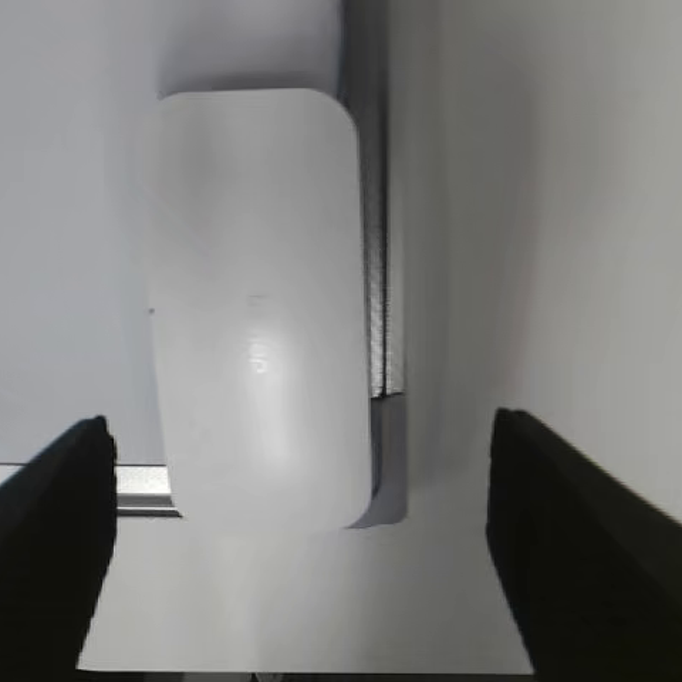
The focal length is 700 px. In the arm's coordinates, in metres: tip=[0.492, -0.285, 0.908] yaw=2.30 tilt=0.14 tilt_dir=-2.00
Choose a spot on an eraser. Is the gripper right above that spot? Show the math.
Eraser: pixel (253, 306)
Going straight down, the gripper lands at: (310, 309)
Gap right in the image ≈ -0.018 m
Gap up in the image ≈ 0.001 m
Image right, in the arm's axes = (cos(yaw), sin(yaw)) = (cos(2.30), sin(2.30)) = (-0.666, 0.746)
Image up, in the arm's axes = (-sin(yaw), cos(yaw)) = (-0.746, -0.666)
Move = gap right * image right + gap up * image up = -0.018 * (-0.666, 0.746) + 0.001 * (-0.746, -0.666) = (0.011, -0.014) m
Goal = tip + move = (0.492, -0.285) + (0.011, -0.014) = (0.503, -0.299) m
Length of the move = sqrt(0.011^2 + (-0.014)^2) = 0.018 m
Lined up (within 0.02 m)? 0.018 < 0.02, so yes
